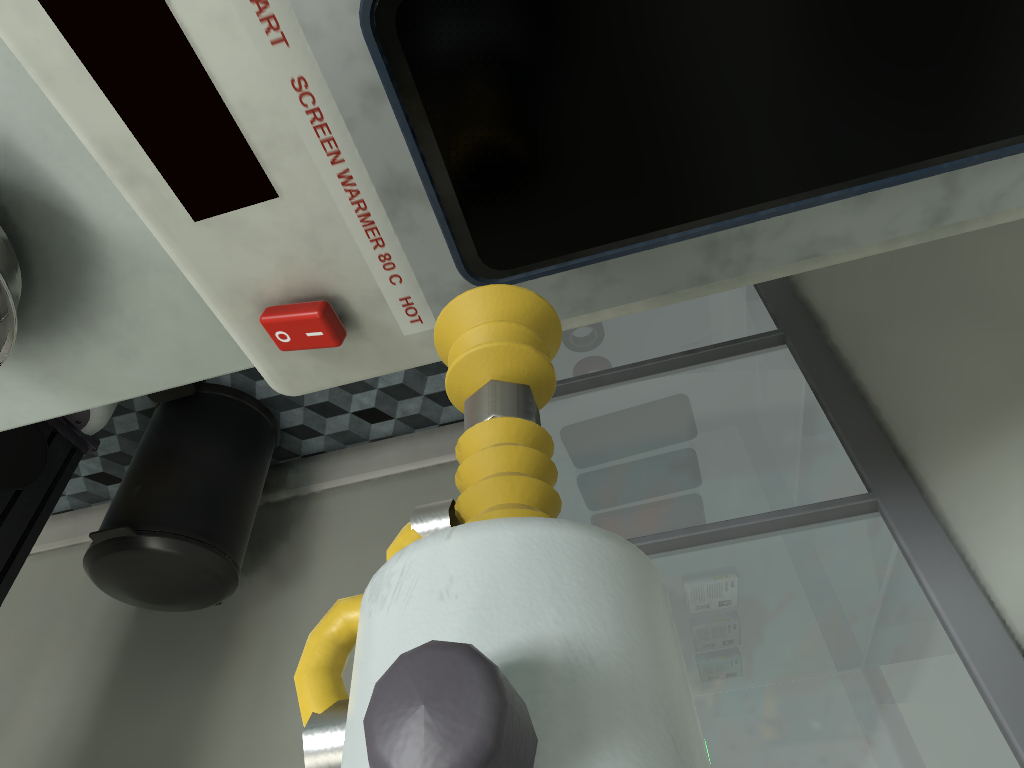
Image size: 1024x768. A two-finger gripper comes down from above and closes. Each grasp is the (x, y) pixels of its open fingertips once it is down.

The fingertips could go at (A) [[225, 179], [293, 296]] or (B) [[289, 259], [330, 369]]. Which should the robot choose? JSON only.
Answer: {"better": "B", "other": "finger_hits_object"}

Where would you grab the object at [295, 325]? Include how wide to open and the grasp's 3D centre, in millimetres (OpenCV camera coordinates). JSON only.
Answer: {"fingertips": [[277, 268], [329, 364]], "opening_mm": 36, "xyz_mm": [-60, -19, 186]}

